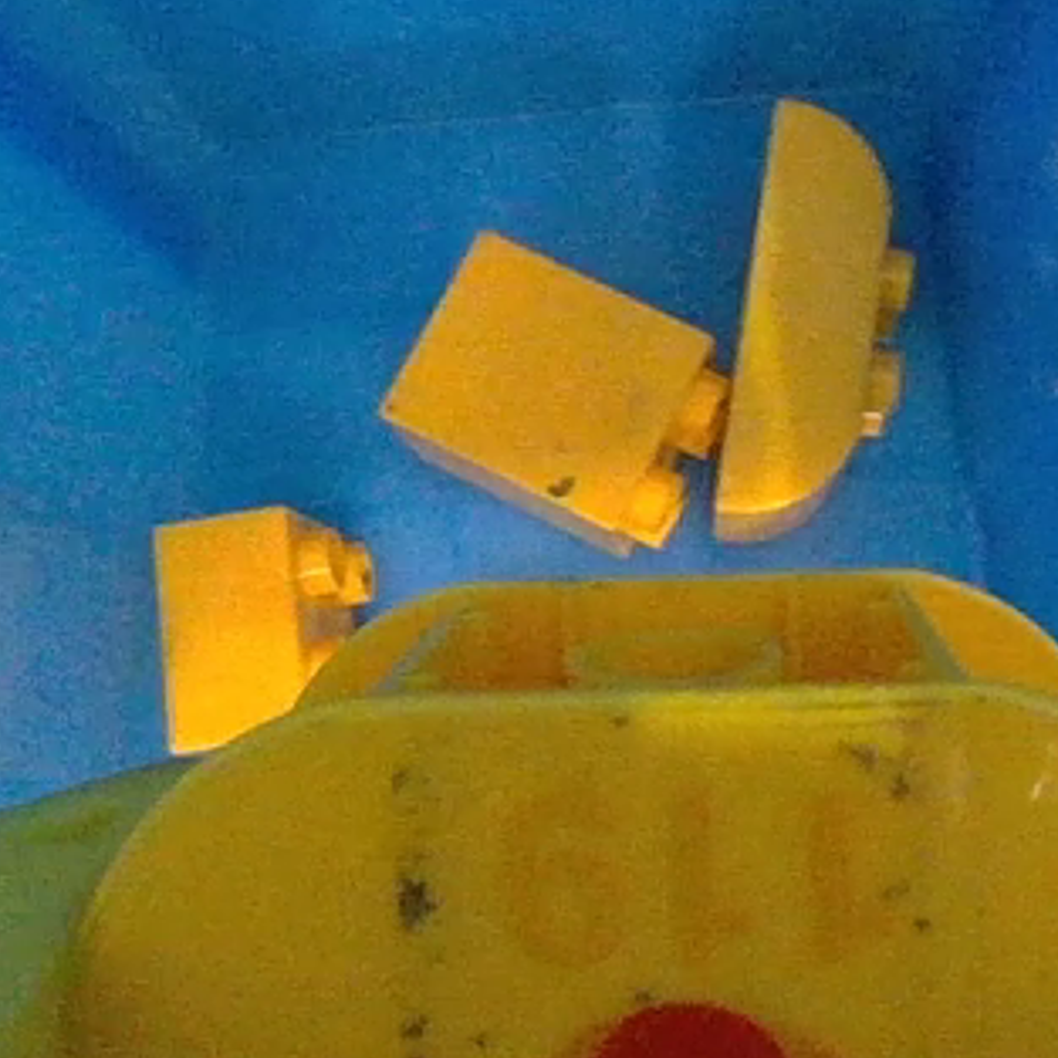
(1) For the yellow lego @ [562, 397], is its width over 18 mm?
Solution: yes
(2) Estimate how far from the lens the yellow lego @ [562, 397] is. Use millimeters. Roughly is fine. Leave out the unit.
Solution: 188
